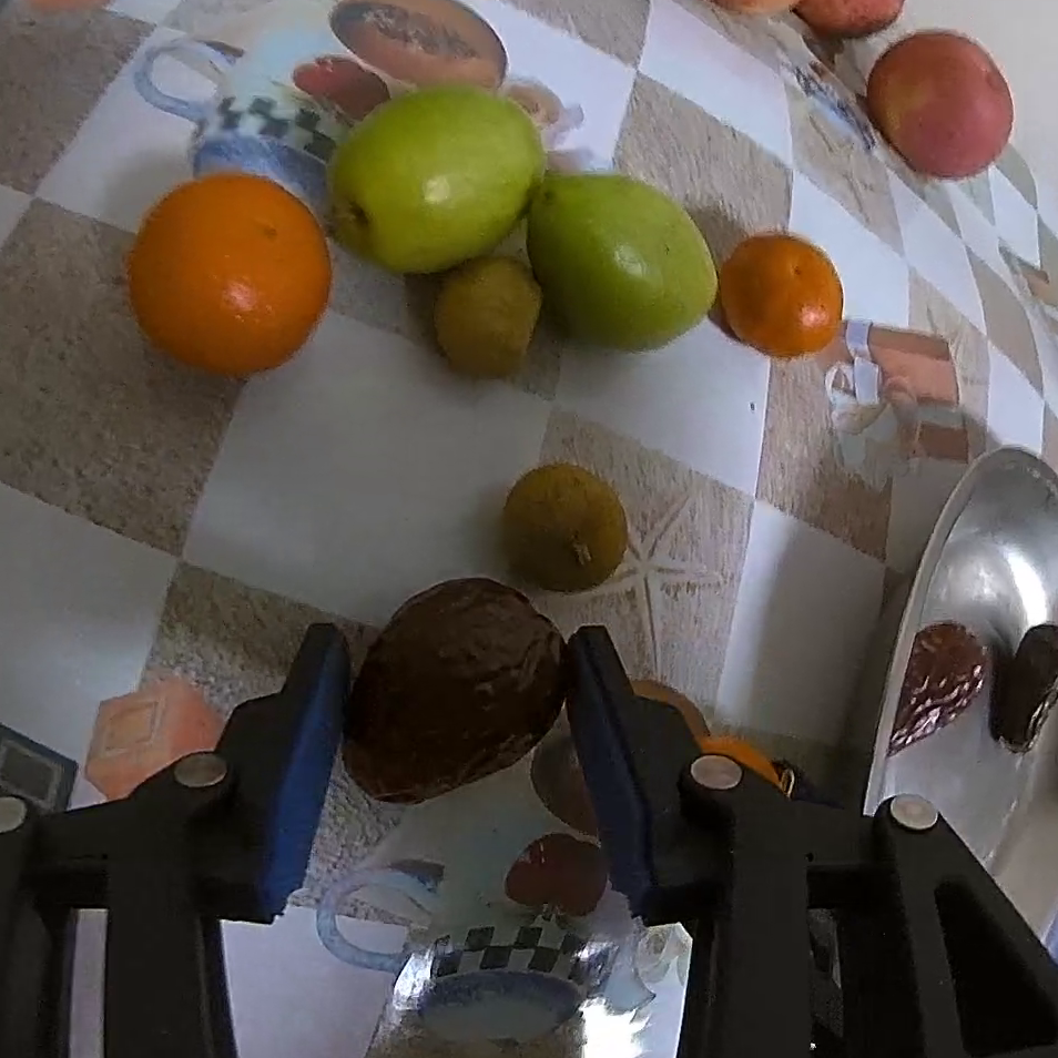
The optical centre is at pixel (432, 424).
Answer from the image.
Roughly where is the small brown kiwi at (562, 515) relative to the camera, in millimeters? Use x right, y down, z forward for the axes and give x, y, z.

(22, 10, 130)

